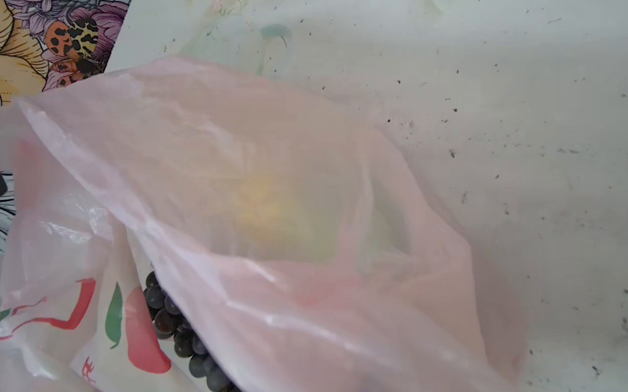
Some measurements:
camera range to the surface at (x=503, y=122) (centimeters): 21.8
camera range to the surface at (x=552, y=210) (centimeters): 19.2
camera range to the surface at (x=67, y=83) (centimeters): 64.7
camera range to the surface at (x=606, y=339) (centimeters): 16.9
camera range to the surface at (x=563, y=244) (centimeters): 18.7
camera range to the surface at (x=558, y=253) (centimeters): 18.7
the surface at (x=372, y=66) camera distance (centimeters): 29.0
